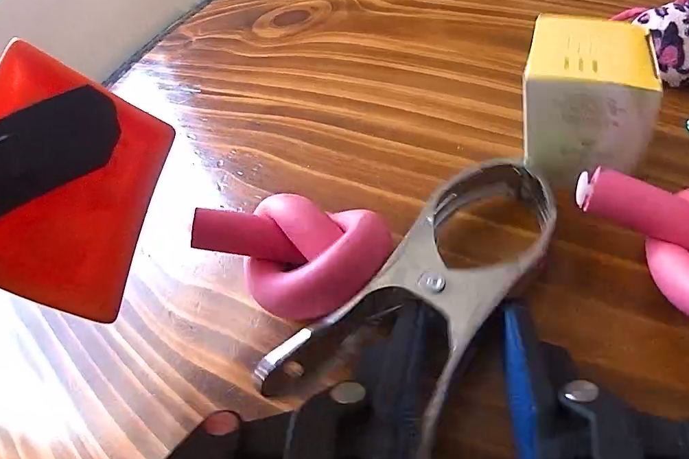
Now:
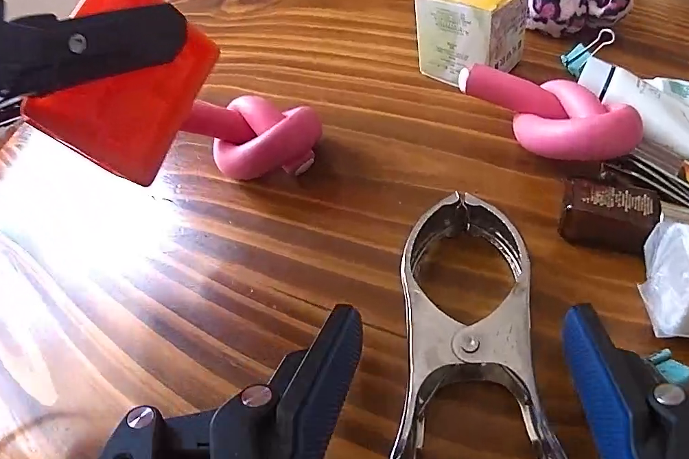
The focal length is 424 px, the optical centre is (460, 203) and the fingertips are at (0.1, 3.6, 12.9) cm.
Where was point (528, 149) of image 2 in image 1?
[673, 303]
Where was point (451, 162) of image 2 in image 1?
[563, 305]
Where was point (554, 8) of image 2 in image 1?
[677, 53]
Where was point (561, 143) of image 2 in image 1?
out of view
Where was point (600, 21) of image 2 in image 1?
out of view
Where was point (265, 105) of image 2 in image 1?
[309, 208]
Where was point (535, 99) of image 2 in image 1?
[680, 223]
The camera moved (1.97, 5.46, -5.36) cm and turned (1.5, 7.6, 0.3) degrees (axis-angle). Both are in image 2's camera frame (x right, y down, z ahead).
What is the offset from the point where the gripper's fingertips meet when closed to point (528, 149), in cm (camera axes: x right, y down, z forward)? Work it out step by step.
In image 1: (673, 303)
Lens distortion: large, but it has little effect on this depth
Without the rotation = (673, 303) rotated by (-1.5, -7.6, -0.3) degrees = (608, 308)
Parallax in y = 308 - 149 = 159 px
Pixels from centre = 308 - 203 = 105 px
Depth = (focal length * move down - pixels from centre * move ahead) / parallax = (424 * 5.46 - 105 * (-5.36)) / 159 = (2315.04 - (-562.8)) / 159 = 2877.84 / 159 = 18.1 cm
Right of the camera = (x - centre x) * depth / focal length = (528 - 460) * 18.1 / 424 = 2.9 cm
Down from the camera = (y - centre y) * depth / focal length = (149 - 203) * 18.1 / 424 = -2.3 cm
Offset = (right, down, depth) - fingertips = (2.9, -2.3, 18.1) - (0.1, 3.6, 12.9) = (2.8, -5.9, 5.2) cm
If I closed now, would that point be between the fingertips? no
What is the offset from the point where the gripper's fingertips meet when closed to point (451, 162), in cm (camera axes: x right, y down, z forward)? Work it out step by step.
In image 1: (563, 305)
Lens distortion: small
Without the rotation = (563, 305) rotated by (-1.5, -7.6, -0.3) degrees = (506, 314)
Parallax in y = 314 - 162 = 152 px
Pixels from centre = 314 - 203 = 111 px
Depth = (focal length * move down - pixels from centre * move ahead) / parallax = (424 * 5.46 - 111 * (-5.36)) / 152 = (2315.04 - (-594.96)) / 152 = 2910 / 152 = 19.1 cm
Right of the camera = (x - centre x) * depth / focal length = (451 - 460) * 19.1 / 424 = -0.4 cm
Down from the camera = (y - centre y) * depth / focal length = (162 - 203) * 19.1 / 424 = -1.8 cm
Offset = (right, down, depth) - fingertips = (-0.4, -1.8, 19.1) - (0.1, 3.6, 12.9) = (-0.5, -5.4, 6.2) cm
If I closed now, would that point be between the fingertips? no
